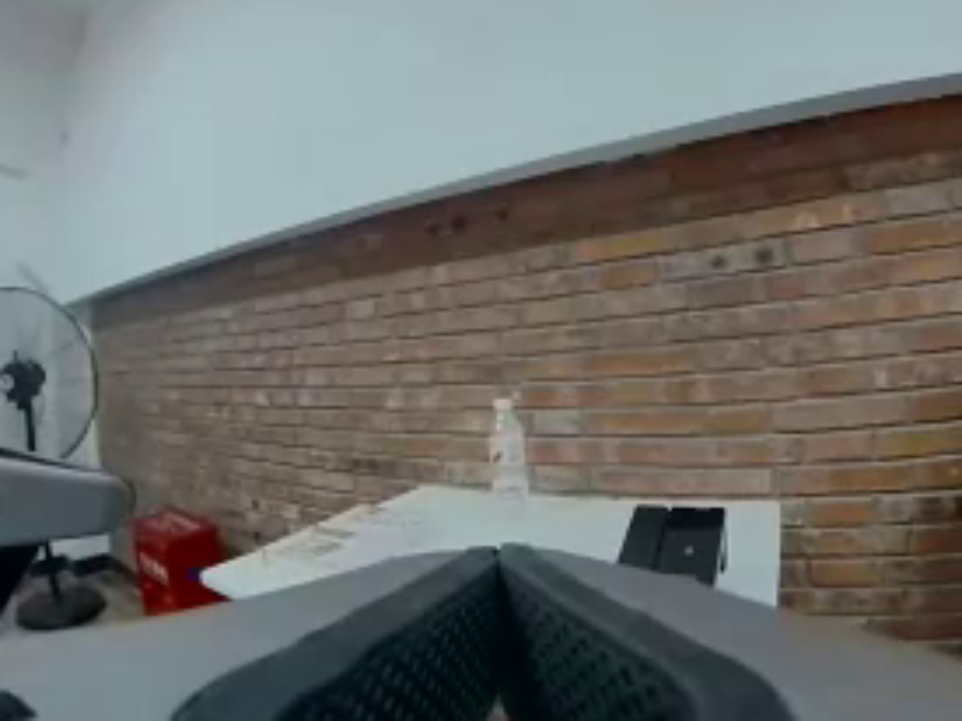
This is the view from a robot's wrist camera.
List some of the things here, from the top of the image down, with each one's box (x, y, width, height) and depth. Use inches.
- clear plastic bottle: [490, 396, 38, 101]; 38.2 in
- black plastic object: [619, 504, 105, 80]; 23.8 in
- red box: [133, 508, 98, 108]; 58.8 in

